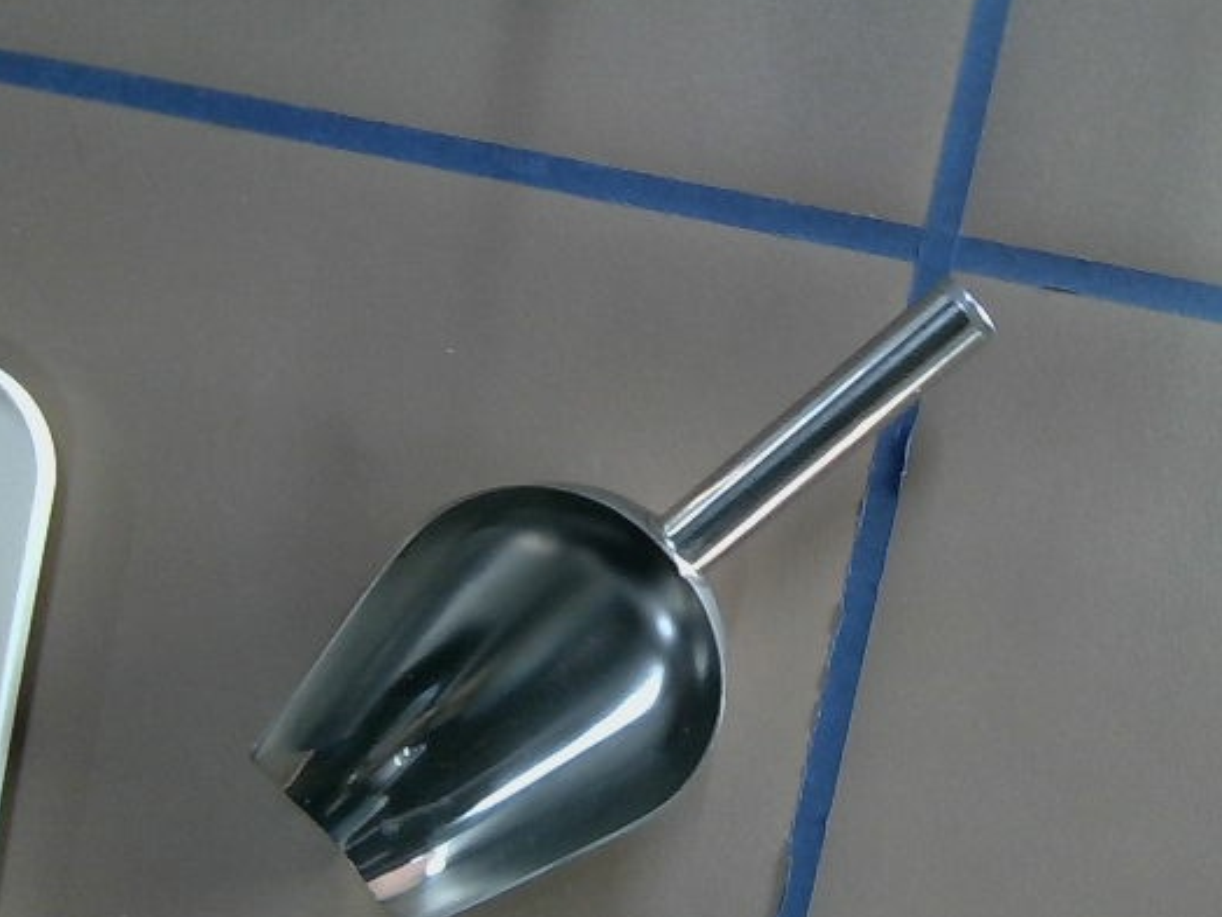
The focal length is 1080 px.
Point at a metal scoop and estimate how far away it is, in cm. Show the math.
Location: (511, 698)
Endpoints: (338, 844), (967, 295)
Apparent size = √((967 − 338)² + (844 − 295)²) = 835 px
Physical size ≈ 23.2 cm
Distance from the camera = focal length × physical size / apparent size = 1080 × 23.2 / 835 = 30.0 cm
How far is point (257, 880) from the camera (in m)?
0.329
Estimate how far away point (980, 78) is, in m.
0.304
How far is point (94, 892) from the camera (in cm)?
33.2
